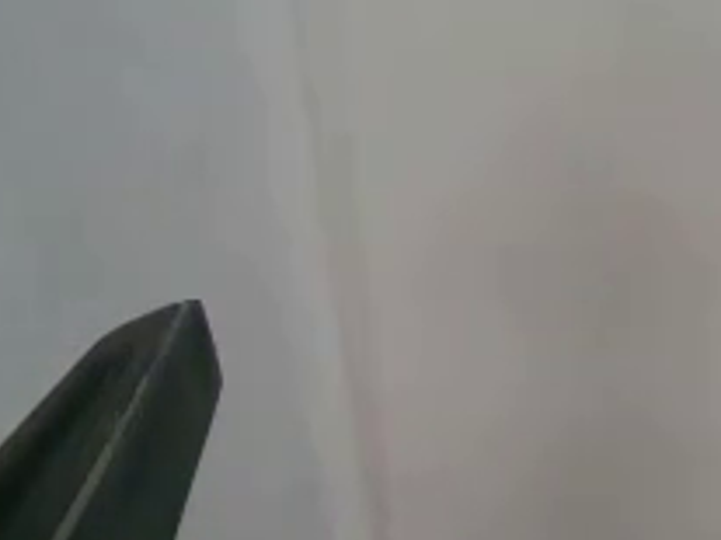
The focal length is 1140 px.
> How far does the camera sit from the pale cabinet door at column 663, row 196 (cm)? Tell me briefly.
60.1 cm, roughly.
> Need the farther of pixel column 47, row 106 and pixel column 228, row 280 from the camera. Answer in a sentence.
The more distant is pixel column 228, row 280.
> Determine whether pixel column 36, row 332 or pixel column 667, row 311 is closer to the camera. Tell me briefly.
Should be pixel column 36, row 332.
